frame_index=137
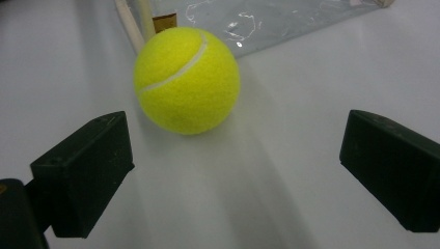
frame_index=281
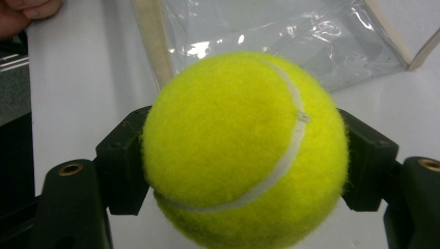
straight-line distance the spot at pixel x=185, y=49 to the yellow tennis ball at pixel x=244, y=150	0.218 m
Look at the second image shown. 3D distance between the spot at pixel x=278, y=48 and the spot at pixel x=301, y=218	0.217 m
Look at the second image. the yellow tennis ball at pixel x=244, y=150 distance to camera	0.057 m
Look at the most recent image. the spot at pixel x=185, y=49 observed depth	0.250 m
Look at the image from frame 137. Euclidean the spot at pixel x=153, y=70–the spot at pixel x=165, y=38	0.019 m
